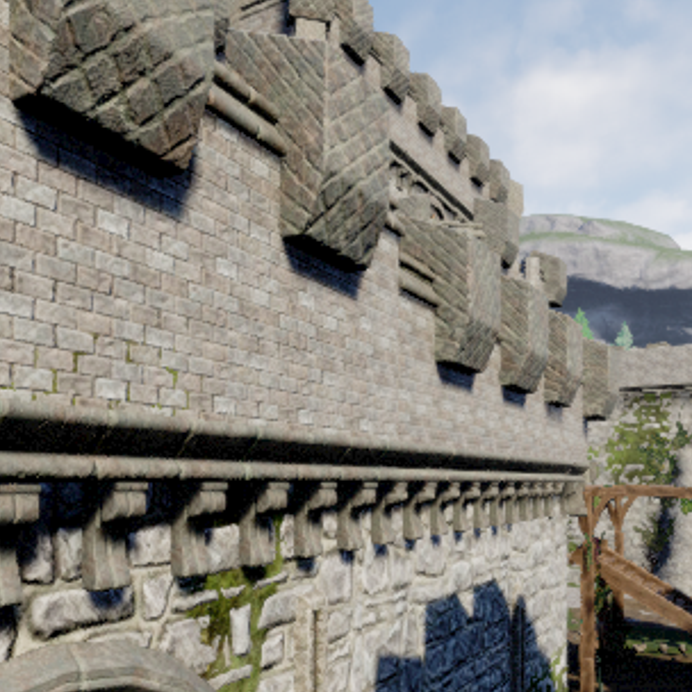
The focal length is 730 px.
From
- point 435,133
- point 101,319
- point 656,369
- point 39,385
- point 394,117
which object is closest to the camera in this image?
point 39,385

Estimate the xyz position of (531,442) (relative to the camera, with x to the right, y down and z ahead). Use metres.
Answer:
(3.71, 2.06, 14.88)

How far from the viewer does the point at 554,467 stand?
16496 mm

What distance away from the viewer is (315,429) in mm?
7600

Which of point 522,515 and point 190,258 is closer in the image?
point 190,258

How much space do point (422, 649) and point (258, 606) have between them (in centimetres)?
460

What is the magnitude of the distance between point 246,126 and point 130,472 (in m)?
3.34

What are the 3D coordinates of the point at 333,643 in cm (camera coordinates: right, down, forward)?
(-16, 367, 847)

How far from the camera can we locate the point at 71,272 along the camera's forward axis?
502 cm

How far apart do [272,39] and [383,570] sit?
6.56 m

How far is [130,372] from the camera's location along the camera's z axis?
5.39m

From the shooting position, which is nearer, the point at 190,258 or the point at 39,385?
the point at 39,385

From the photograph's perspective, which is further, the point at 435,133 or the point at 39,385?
the point at 435,133

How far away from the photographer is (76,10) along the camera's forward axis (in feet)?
15.6

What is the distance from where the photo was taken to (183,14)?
5560 mm

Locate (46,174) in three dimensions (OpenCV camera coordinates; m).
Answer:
(-1.99, -1.09, 4.95)

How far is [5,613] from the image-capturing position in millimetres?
4716

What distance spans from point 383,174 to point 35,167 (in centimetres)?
422

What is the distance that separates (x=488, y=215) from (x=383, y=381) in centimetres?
1906

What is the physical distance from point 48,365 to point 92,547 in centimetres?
152

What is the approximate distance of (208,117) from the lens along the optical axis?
6545mm

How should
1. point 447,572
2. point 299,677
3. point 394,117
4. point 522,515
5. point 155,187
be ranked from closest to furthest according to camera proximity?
point 155,187
point 299,677
point 447,572
point 522,515
point 394,117

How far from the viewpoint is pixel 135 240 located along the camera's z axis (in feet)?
18.4
